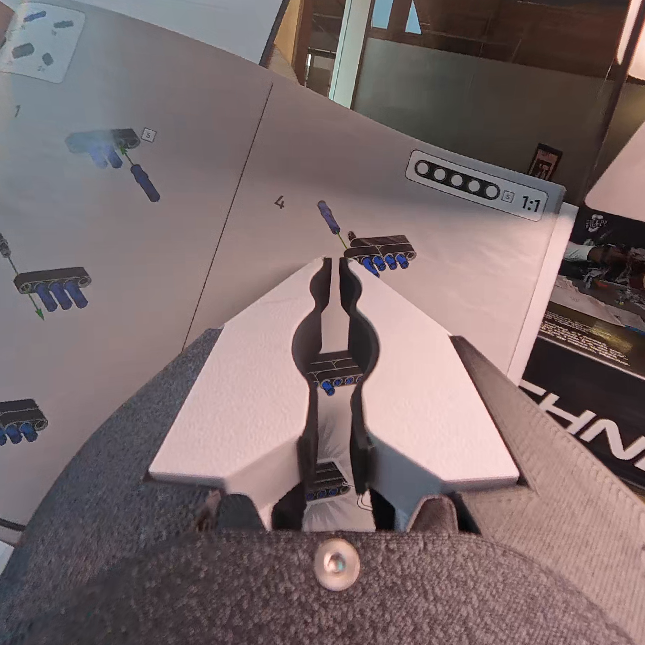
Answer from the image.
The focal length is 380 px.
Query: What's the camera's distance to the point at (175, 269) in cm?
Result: 14.8 cm or so.
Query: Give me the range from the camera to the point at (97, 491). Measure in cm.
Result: That's 6.5 cm.
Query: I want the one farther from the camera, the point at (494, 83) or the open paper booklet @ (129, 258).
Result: The farther one is the point at (494, 83).
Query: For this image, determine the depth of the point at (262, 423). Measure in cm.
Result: 7.5 cm or so.
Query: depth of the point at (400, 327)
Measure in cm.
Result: 9.7 cm.
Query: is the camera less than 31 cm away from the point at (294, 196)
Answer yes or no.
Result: yes
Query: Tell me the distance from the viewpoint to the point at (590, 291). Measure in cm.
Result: Roughly 152.4 cm from the viewpoint.
